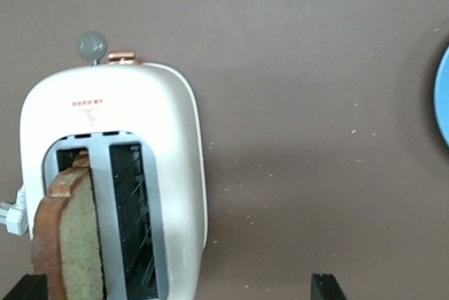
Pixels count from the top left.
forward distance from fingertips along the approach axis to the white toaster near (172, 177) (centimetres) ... 18.2
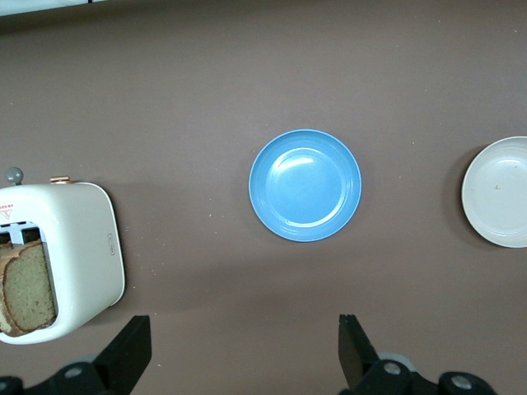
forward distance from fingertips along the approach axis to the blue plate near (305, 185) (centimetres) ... 42.2
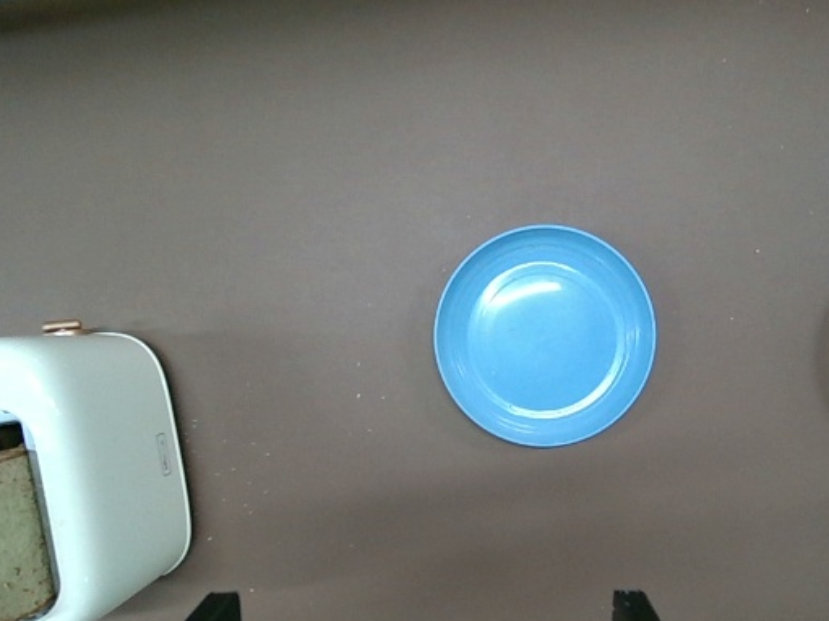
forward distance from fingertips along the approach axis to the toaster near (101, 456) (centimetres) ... 30.3
